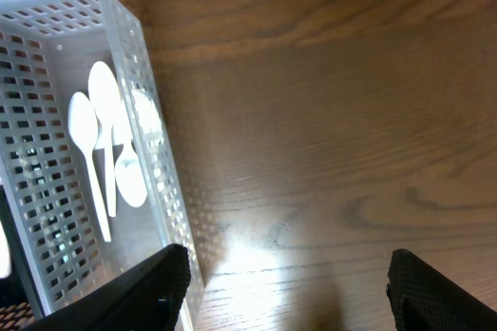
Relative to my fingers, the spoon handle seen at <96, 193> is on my left.
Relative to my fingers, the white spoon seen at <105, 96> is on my left.
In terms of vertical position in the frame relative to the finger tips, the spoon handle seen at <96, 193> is further up.
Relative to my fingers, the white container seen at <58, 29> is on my left.
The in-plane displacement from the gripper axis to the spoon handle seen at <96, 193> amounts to 215 mm left and 107 mm down.
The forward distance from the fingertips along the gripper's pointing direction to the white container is 262 mm.
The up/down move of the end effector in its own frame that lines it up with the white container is 61 mm up.
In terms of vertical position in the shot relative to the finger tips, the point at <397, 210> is further up.
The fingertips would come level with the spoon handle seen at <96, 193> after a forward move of 222 mm.
